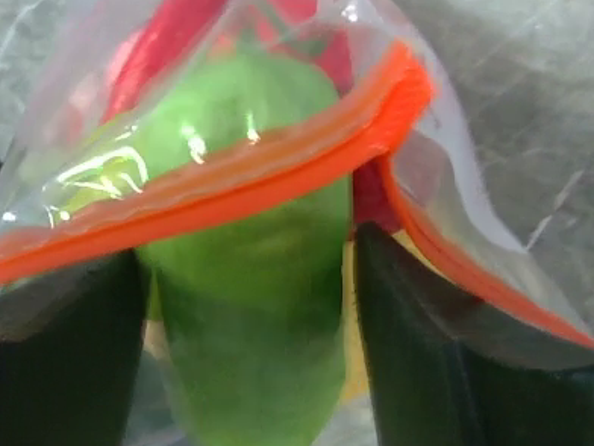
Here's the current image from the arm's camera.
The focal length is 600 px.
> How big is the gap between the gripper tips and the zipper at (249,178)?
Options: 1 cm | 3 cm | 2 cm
3 cm
